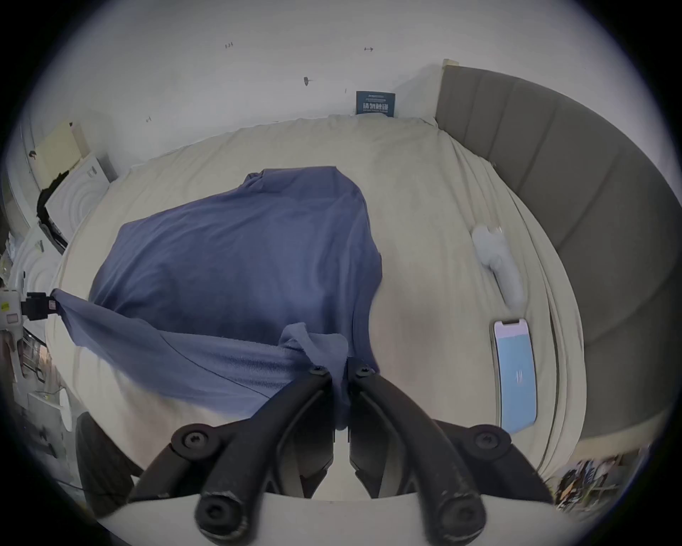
Taking depth into account, the spot at <327, 102> and the spot at <215, 392> are 106 cm apart.
The spot at <440, 403> and the spot at <418, 172> sit about 41 cm from each other.
From the look of it, the spot at <215, 392> is 15 cm from the camera.
The 3D distance between the spot at <483, 223> and the spot at <184, 319> comes to 49 cm.
Between the spot at <184, 319> and the spot at <440, 403>, the one lying at greater depth is the spot at <184, 319>.
